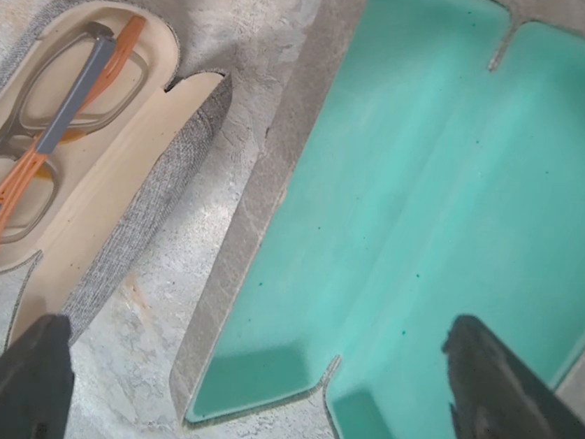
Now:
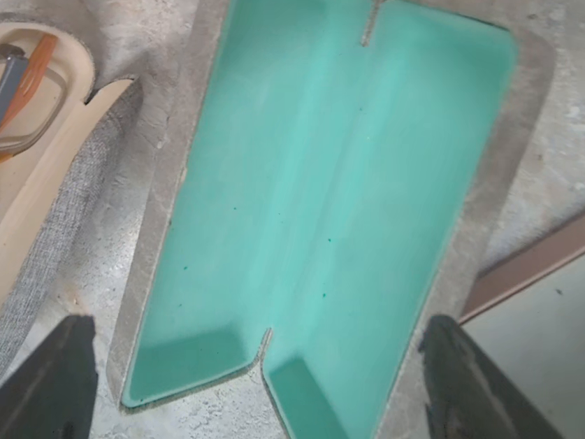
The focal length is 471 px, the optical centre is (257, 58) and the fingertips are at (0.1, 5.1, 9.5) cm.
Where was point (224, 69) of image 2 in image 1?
[338, 84]
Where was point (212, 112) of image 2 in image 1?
[317, 129]
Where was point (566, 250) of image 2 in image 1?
out of view
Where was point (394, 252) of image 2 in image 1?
[506, 311]
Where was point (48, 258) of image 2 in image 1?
[122, 255]
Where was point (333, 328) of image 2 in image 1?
[411, 368]
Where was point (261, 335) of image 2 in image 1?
[328, 361]
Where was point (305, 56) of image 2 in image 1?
[419, 75]
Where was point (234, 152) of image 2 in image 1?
[329, 170]
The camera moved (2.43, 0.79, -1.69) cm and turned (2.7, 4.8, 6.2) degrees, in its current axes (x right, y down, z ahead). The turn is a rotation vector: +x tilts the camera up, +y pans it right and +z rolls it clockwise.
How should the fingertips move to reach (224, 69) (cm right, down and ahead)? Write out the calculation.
Match in image 1: (338, 84)
Lens distortion: small
With the camera's turn undone = (338, 84) rotated by (-2.7, -4.8, -6.2) degrees = (302, 99)
Parallax in x = 302 − 224 = 78 px
Pixels from centre = 302 − 257 = 45 px
Depth = (focal length × move right − pixels from centre × move ahead) ÷ parallax = (471 × 2.43 − 45 × (-1.69)) ÷ 78 = (1144.53 − (-76.05)) ÷ 78 = 1220.58 ÷ 78 = 15.6 cm
Right of the camera = (x − centre x) × depth ÷ focal length = (224 − 257) × 15.6 ÷ 471 = -1.1 cm
Down from the camera = (y − centre y) × depth ÷ focal length = (69 − 58) × 15.6 ÷ 471 = 0.4 cm
From the fingertips = (right, down, depth) − fingertips = (-1.1, 0.4, 15.6) − (0.1, 5.1, 9.5) = (-1.2, -4.7, 6.1) cm
Between the fingers? no
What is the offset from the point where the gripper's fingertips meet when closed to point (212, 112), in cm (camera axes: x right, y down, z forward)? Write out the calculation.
Match in image 1: (317, 129)
Lens distortion: small
With the camera's turn undone = (317, 129) rotated by (-2.7, -4.8, -6.2) degrees = (286, 146)
Parallax in x = 286 − 212 = 74 px
Pixels from centre = 286 − 257 = 29 px
Depth = (focal length × move right − pixels from centre × move ahead) ÷ parallax = (471 × 2.43 − 29 × (-1.69)) ÷ 74 = (1144.53 − (-49.01)) ÷ 74 = 1193.54 ÷ 74 = 16.1 cm
Right of the camera ≈ -1.5 cm
Down from the camera ≈ 1.7 cm
From the fingertips = (right, down, depth) − fingertips = (-1.5, 1.7, 16.1) − (0.1, 5.1, 9.5) = (-1.6, -3.4, 6.6) cm
Between the fingers? no
